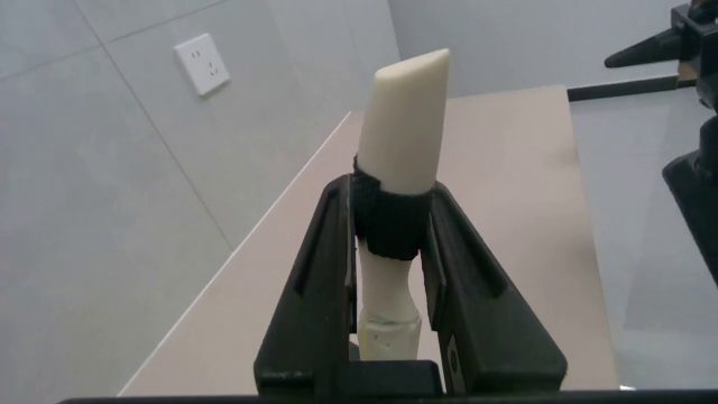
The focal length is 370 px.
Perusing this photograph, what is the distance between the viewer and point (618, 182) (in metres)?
1.694

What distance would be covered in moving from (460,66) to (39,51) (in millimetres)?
2023

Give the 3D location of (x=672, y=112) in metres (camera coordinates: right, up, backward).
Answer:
(1.856, 0.545, -2.111)

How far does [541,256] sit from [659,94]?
2.581 metres

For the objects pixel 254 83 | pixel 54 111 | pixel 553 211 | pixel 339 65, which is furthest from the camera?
pixel 339 65

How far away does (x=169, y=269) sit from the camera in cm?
55.5

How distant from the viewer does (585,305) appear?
16.42 inches

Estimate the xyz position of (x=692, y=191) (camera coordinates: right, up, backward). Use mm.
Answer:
(464, 19, -495)

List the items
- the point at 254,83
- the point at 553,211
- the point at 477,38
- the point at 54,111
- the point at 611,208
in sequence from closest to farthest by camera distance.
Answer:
1. the point at 54,111
2. the point at 553,211
3. the point at 254,83
4. the point at 611,208
5. the point at 477,38

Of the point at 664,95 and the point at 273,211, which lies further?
the point at 664,95

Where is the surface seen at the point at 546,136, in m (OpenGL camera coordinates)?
(0.406, 0.148, -0.775)

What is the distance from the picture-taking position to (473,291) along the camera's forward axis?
0.071 m

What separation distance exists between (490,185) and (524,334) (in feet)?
2.164

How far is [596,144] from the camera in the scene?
6.489 ft

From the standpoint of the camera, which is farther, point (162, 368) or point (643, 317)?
point (643, 317)

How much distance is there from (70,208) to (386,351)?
1.570 ft

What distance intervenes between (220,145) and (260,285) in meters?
0.261

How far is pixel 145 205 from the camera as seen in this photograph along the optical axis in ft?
1.719

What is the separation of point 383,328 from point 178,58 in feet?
2.028

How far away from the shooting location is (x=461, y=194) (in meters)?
0.678

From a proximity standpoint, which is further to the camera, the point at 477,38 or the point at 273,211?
the point at 477,38

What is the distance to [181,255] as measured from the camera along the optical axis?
574mm

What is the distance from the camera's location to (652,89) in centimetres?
218.0
